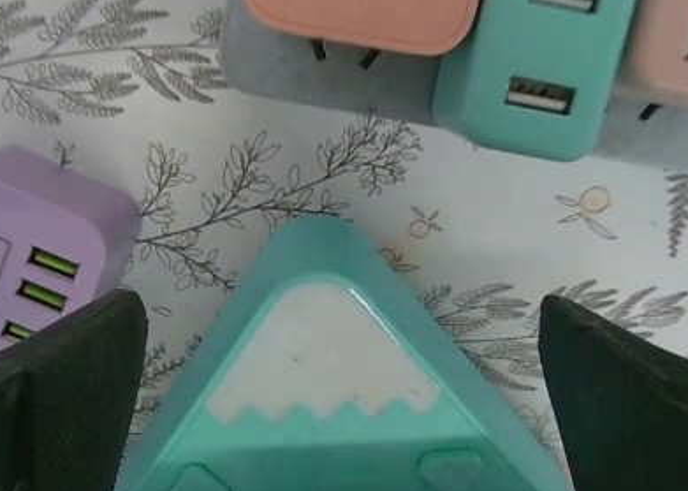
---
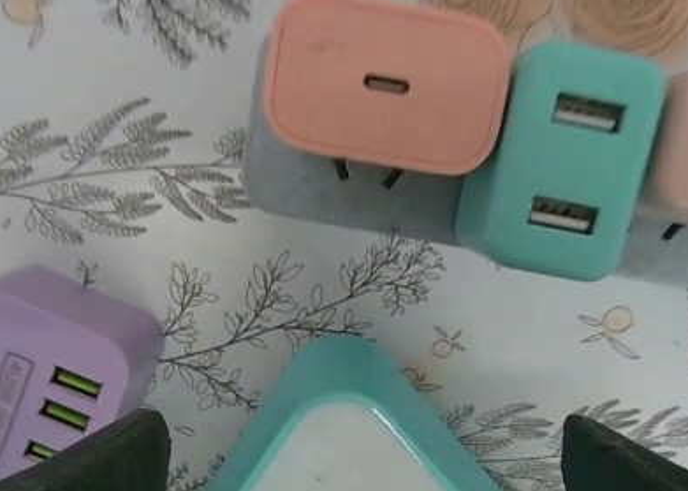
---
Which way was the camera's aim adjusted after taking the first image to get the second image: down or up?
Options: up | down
up
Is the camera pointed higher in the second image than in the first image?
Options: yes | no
yes
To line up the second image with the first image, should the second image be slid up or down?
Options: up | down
up
